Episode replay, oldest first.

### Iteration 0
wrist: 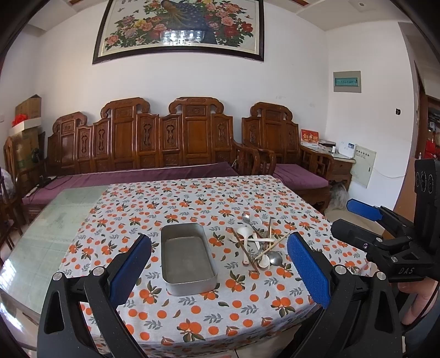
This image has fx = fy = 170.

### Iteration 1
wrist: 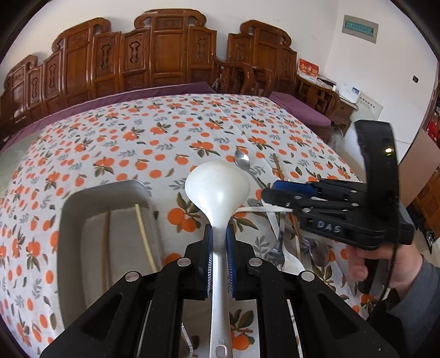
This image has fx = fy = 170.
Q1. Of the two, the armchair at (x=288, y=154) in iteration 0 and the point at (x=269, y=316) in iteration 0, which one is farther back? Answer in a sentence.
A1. Of the pair the armchair at (x=288, y=154) in iteration 0 and the point at (x=269, y=316) in iteration 0, the one farther out is the armchair at (x=288, y=154) in iteration 0.

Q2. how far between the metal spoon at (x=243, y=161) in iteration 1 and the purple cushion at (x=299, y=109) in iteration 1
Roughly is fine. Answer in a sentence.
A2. The estimated distance from the purple cushion at (x=299, y=109) in iteration 1 to the metal spoon at (x=243, y=161) in iteration 1 is 92 cm.

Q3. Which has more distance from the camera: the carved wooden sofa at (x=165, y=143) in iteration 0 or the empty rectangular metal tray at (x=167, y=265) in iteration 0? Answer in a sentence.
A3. Given the empty rectangular metal tray at (x=167, y=265) in iteration 0 and the carved wooden sofa at (x=165, y=143) in iteration 0, the farther one from the lens is the carved wooden sofa.

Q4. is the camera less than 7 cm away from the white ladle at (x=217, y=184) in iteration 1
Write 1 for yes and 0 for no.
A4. 0

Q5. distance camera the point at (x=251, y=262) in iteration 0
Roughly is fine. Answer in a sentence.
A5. From where the picture was taken, the point at (x=251, y=262) in iteration 0 is about 42 cm away.

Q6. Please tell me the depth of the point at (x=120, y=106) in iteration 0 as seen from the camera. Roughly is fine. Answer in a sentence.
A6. Relative to the camera, the point at (x=120, y=106) in iteration 0 sits at a depth of 127 cm.

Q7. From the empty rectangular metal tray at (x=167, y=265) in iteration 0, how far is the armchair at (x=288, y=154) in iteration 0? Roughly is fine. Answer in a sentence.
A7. The distance separating the empty rectangular metal tray at (x=167, y=265) in iteration 0 and the armchair at (x=288, y=154) in iteration 0 is roughly 173 cm.

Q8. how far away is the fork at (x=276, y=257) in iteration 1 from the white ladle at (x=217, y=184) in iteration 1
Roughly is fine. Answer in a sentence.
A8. The straight-line distance between the white ladle at (x=217, y=184) in iteration 1 and the fork at (x=276, y=257) in iteration 1 is 14 cm.

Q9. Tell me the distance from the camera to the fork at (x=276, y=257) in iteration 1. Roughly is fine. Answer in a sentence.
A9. The depth of the fork at (x=276, y=257) in iteration 1 is 20 cm.

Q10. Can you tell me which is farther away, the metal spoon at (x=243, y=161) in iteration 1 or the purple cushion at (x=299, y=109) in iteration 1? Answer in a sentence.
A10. Given the metal spoon at (x=243, y=161) in iteration 1 and the purple cushion at (x=299, y=109) in iteration 1, the farther one from the lens is the purple cushion.

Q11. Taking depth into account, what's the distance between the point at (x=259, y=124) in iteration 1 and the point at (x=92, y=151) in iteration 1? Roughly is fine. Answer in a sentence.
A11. The segment joining the point at (x=259, y=124) in iteration 1 and the point at (x=92, y=151) in iteration 1 has a length of 44 cm.

